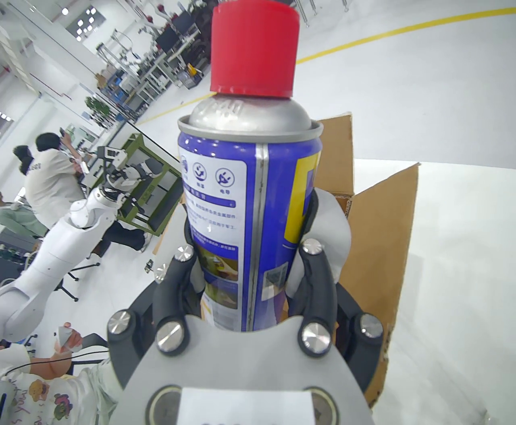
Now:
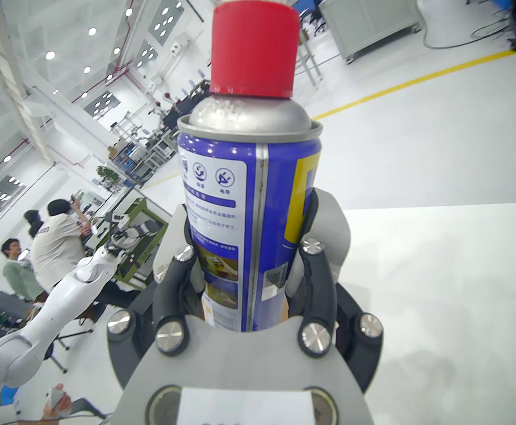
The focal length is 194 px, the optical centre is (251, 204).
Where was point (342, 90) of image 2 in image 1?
[377, 15]
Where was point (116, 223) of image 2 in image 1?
[110, 161]
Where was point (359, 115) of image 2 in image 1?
[396, 49]
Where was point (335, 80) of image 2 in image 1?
[370, 1]
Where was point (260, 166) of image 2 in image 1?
moved
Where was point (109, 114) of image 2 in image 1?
[94, 35]
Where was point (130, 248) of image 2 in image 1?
[130, 190]
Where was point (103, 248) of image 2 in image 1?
[98, 190]
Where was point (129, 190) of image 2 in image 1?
[123, 125]
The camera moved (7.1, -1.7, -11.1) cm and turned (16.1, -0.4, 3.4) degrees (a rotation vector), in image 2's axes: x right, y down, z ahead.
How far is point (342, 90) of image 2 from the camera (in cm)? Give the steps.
Match in image 1: (377, 15)
Lens distortion: too large to triangulate
Depth by eye ≈ 238.7 cm
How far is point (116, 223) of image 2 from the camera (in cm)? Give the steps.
Match in image 1: (110, 161)
Lens distortion: small
Without the rotation = (110, 161) rotated by (-16.1, 0.4, -3.4) degrees = (114, 224)
Shift in x = 114 - 116 = -2 px, too small to triangulate
Depth by eye ≈ 60.5 cm
